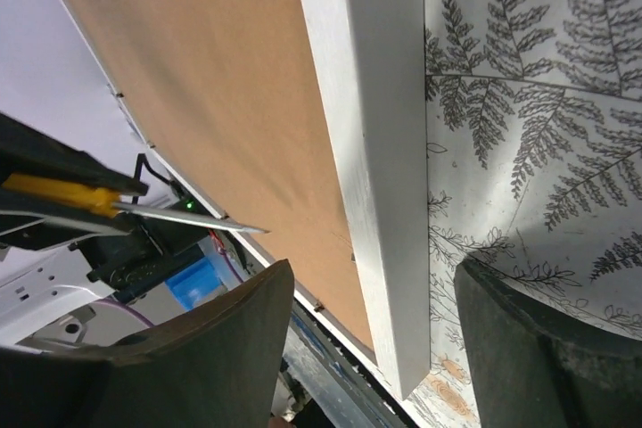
* **the yellow handle left or right of hand:** left
* **gripper advance to level with the yellow handle:** 5.4 cm
